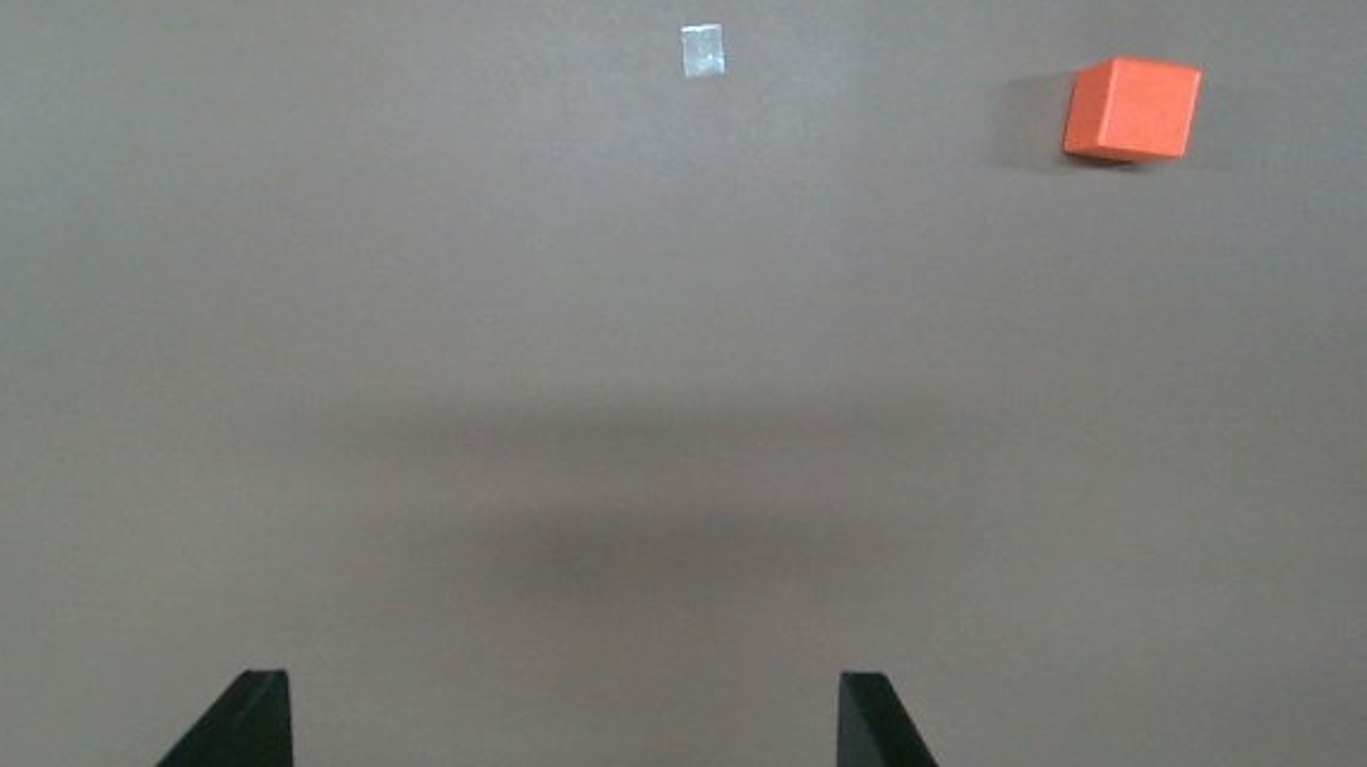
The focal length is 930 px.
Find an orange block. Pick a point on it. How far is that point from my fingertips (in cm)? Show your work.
Where the fingertips would meet: at (568, 691), depth ~ 16.4 cm
Orange block: at (1133, 104), depth ~ 50.8 cm
Ahead = object depth - fingertip depth = 50.8 - 16.4 = 34.4 cm
Right of the fingertips ~ 28.9 cm
Down from the fingertips ~ -19.2 cm
Total distance = sqrt(ahead**2 + right**2 + down**2) = sqrt(34.4**2 + 28.9**2 + (-19.2)**2) = 48.9 cm
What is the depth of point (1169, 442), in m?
0.586
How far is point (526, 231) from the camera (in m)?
0.579
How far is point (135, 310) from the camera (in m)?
0.596
